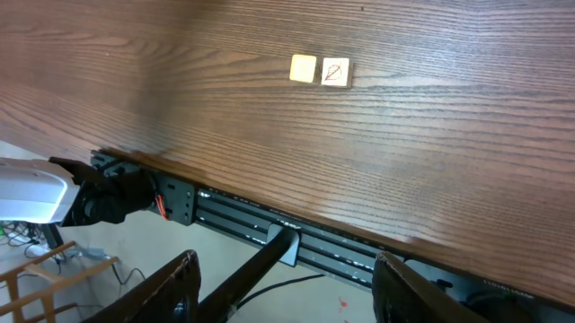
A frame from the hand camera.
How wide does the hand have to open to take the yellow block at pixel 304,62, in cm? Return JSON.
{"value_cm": 2.9}
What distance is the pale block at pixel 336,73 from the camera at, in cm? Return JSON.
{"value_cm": 33.1}
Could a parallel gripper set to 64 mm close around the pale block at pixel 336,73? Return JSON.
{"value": true}
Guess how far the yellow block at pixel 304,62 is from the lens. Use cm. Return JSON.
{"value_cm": 34.4}
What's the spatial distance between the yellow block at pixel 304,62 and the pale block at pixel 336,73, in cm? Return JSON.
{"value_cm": 4.2}
